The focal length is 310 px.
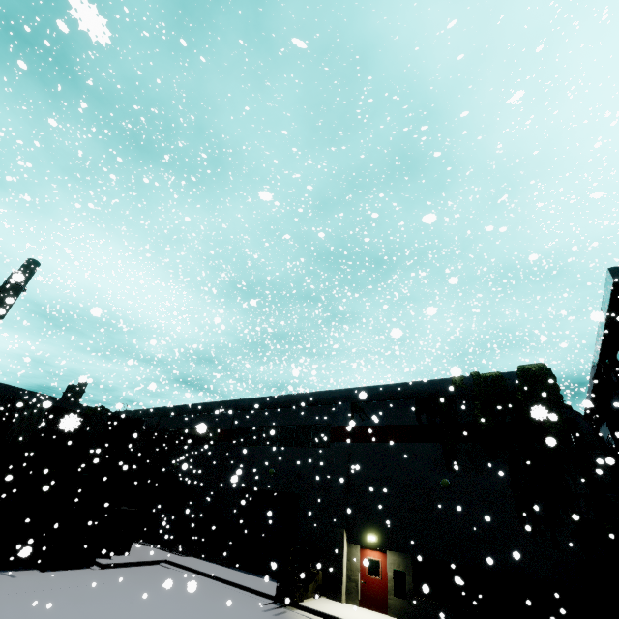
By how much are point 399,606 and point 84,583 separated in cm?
1476

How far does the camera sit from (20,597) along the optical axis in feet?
40.0

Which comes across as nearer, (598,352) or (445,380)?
(445,380)

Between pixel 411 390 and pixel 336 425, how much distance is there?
5.44 metres

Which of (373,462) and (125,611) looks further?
(373,462)

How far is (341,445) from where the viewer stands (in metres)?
19.4

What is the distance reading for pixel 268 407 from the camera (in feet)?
79.6

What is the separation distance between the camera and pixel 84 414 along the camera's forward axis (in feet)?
73.5

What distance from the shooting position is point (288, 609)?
46.5ft

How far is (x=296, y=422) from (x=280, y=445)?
198 centimetres

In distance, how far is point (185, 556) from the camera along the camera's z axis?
71.6 ft

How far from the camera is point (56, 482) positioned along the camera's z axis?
1636 centimetres

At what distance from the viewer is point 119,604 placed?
41.4ft

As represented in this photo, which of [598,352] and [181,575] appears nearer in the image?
[181,575]

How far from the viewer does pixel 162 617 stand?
11.9m

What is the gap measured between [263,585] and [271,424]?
9.24 meters

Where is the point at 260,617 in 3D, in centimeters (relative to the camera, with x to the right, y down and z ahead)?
(-207, 1303, 1309)

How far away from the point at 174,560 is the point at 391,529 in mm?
14170

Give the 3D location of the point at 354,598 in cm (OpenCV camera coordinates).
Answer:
(223, 1431, 1534)

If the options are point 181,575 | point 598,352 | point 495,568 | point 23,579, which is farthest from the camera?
point 598,352

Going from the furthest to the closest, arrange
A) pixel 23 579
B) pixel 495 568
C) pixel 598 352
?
pixel 598 352
pixel 23 579
pixel 495 568

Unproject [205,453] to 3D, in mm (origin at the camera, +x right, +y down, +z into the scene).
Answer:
(-8719, 12044, 25953)

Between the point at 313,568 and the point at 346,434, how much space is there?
7122mm
